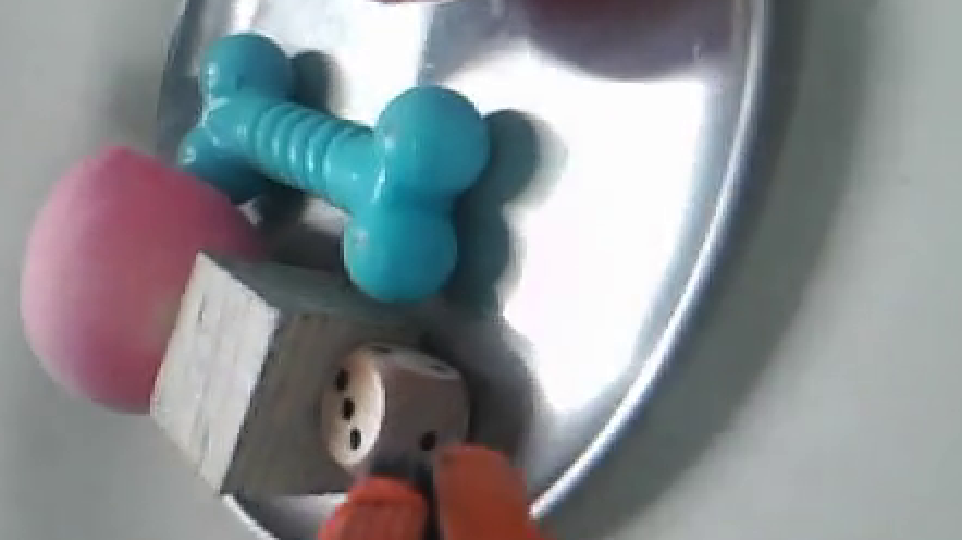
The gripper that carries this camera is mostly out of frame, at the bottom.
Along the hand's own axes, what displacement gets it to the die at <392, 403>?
9 mm to the left, then 56 mm down, then 133 mm forward.
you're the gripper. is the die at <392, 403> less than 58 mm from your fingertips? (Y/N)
N.
